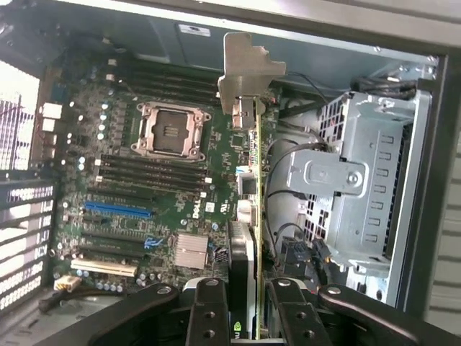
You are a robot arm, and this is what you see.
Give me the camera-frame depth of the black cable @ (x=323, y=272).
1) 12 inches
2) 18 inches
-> 1)
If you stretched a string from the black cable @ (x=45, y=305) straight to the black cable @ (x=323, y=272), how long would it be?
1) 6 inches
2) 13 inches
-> 2)
